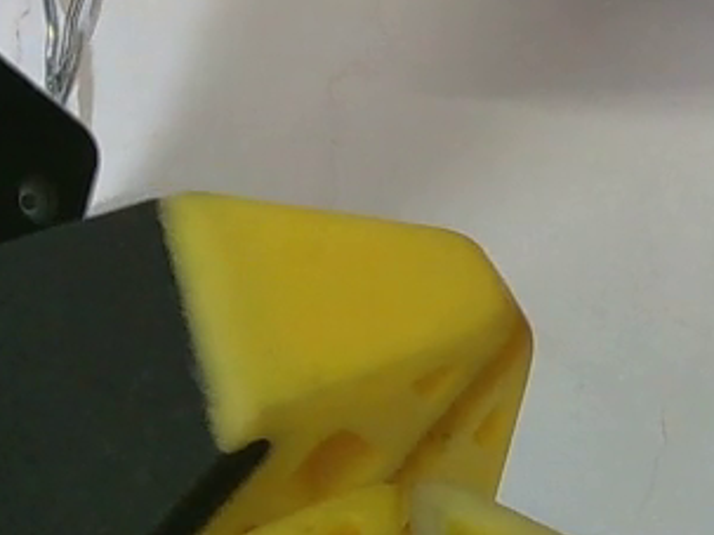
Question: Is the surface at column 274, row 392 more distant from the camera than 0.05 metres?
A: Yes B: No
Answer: A

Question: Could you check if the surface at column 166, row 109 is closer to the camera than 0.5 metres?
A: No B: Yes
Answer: B

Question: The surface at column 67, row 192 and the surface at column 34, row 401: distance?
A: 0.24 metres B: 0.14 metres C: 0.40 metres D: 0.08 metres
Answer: D

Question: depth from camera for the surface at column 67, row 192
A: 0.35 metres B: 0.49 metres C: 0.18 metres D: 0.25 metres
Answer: C

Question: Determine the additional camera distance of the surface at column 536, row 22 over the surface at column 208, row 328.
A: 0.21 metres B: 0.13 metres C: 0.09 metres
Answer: B

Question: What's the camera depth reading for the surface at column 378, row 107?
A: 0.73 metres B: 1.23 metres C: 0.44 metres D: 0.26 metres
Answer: D

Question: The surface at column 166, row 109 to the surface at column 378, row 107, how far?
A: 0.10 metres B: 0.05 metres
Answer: A

